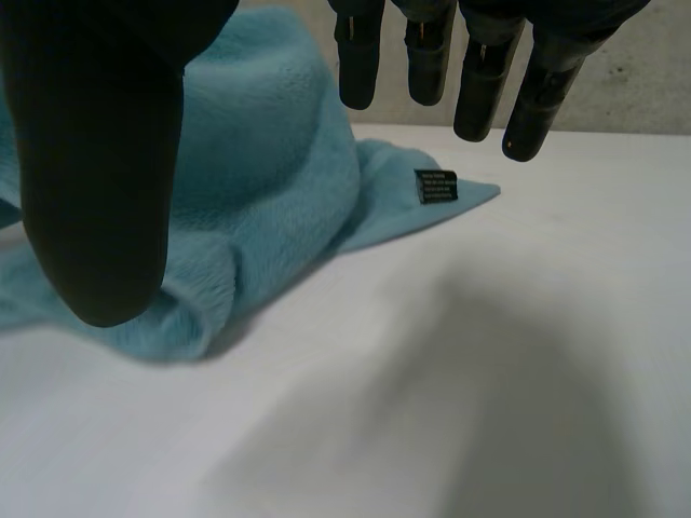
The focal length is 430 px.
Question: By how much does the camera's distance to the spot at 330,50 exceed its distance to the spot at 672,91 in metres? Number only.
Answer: 0.213

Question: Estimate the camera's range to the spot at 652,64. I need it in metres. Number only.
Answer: 0.512

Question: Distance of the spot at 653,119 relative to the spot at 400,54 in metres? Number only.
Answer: 0.361

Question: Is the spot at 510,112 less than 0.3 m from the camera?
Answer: No.

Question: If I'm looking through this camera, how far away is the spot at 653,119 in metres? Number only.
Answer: 0.533

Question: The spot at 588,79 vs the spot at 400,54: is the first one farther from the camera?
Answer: No.

